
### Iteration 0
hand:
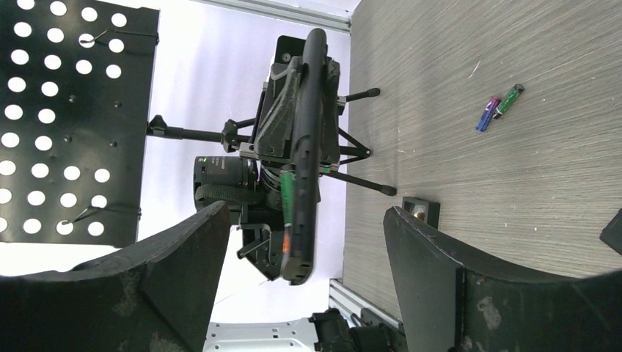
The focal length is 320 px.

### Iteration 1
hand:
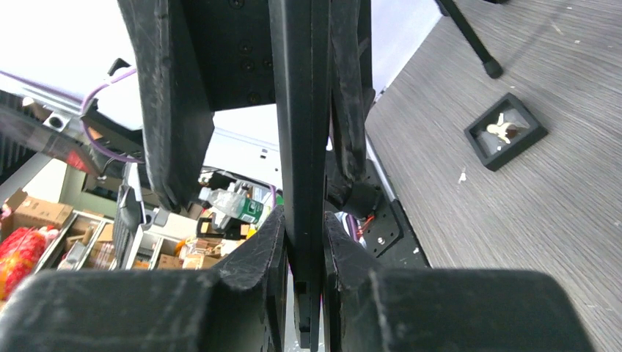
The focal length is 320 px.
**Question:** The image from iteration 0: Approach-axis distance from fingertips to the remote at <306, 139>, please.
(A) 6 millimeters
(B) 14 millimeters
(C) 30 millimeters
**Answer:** C

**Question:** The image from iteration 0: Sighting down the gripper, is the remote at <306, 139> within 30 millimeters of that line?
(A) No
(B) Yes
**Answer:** B

